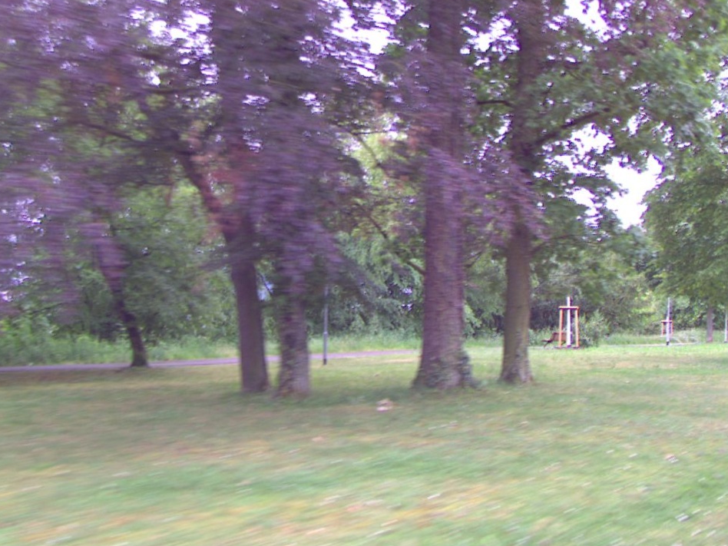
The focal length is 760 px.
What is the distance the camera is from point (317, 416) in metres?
9.78

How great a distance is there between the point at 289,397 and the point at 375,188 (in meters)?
5.21

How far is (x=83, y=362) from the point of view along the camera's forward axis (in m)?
23.0

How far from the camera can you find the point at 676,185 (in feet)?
72.5

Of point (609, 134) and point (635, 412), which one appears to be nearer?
point (635, 412)

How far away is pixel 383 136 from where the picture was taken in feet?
25.6

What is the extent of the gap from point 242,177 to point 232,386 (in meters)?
9.32

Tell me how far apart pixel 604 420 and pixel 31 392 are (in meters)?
10.4

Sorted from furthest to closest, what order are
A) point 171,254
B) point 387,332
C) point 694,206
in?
1. point 387,332
2. point 694,206
3. point 171,254

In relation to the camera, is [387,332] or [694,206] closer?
[694,206]

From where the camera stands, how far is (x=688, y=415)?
361 inches

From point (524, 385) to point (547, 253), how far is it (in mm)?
3802

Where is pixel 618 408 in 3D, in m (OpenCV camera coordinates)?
(3.02, 1.58, 9.51)

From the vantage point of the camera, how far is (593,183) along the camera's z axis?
13622 mm

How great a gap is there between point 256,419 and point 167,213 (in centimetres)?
1030

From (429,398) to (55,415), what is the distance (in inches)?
211

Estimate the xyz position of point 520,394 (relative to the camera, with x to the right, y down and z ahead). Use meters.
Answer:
(2.28, 1.74, 11.59)

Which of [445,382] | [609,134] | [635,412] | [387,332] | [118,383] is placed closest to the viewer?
[635,412]

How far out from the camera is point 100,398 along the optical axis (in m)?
13.1

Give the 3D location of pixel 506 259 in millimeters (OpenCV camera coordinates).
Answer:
(2656, -234, 14909)

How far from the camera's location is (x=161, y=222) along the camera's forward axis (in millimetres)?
18745

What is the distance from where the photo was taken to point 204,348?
26.6 metres

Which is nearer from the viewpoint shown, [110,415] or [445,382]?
[110,415]
